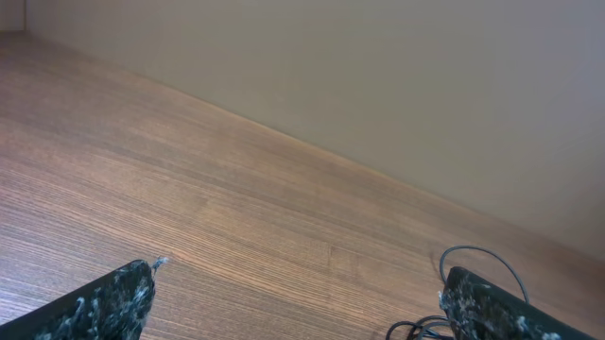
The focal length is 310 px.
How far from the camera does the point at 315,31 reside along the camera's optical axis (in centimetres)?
53.8

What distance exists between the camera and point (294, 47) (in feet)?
1.814

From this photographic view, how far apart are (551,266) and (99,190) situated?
2.510 feet

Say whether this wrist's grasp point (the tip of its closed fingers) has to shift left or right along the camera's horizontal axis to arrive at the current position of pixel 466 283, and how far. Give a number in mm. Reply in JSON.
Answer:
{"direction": "right", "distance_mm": 46}

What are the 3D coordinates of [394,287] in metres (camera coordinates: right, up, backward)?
(0.111, -0.142, -0.371)

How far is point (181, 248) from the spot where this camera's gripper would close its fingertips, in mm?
241

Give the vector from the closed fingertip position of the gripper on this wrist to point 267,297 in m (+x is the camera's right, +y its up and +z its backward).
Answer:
(-0.034, -0.088, -0.197)

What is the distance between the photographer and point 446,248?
1.620 feet

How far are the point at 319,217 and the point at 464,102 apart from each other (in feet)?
1.208

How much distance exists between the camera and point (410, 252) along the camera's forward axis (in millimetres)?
445

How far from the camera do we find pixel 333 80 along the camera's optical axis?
0.574 m

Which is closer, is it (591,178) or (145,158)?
(145,158)

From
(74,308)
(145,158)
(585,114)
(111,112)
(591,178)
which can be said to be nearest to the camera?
(74,308)

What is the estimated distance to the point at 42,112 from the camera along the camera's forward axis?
388 mm

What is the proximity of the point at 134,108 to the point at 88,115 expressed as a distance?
7.4cm

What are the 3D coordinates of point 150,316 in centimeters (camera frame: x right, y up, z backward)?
(-11.9, -11.4, -23.8)

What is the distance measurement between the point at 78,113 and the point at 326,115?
0.403 meters

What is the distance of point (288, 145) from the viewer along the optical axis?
58.3cm

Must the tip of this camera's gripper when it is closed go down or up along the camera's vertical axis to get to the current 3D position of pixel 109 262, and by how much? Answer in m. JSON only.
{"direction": "down", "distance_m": 0.045}

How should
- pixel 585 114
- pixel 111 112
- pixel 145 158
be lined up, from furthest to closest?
pixel 585 114 → pixel 111 112 → pixel 145 158

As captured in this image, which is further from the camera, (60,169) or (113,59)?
(113,59)

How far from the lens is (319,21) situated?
52.9cm

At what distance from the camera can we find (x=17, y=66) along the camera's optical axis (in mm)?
455

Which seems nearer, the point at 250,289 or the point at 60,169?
the point at 250,289

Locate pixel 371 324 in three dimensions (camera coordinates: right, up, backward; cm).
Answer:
(6.9, -15.7, -31.2)

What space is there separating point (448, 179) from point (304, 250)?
1.400 feet

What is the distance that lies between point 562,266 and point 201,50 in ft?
2.700
